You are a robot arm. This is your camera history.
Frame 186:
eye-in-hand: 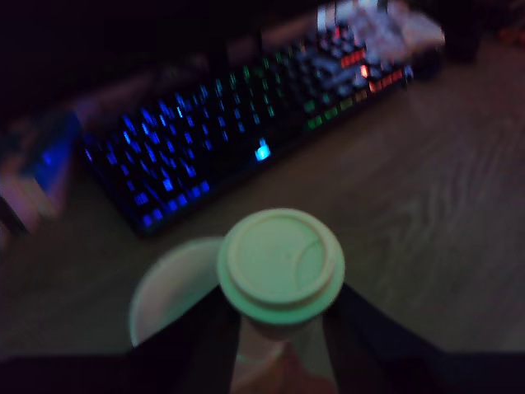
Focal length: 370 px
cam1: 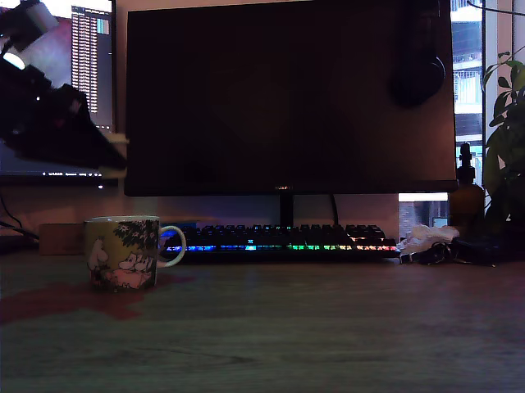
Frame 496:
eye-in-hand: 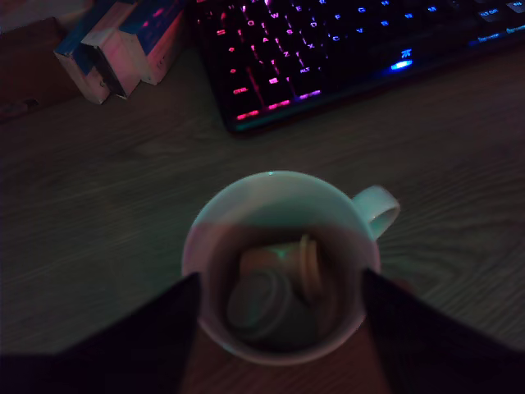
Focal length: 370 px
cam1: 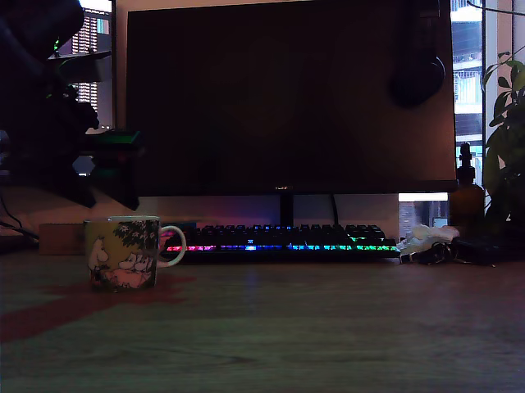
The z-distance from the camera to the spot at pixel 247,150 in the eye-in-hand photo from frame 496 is 0.279 metres.
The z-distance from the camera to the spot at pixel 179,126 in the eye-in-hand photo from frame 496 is 0.296 metres.
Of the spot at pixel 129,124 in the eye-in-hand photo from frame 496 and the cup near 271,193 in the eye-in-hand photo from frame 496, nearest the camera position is the cup near 271,193 in the eye-in-hand photo from frame 496.
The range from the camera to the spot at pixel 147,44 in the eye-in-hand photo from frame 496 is 0.291 metres.
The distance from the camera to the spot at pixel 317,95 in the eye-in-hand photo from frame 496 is 0.265 metres.
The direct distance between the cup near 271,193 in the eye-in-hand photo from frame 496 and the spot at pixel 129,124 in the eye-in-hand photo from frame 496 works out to 0.179 metres.
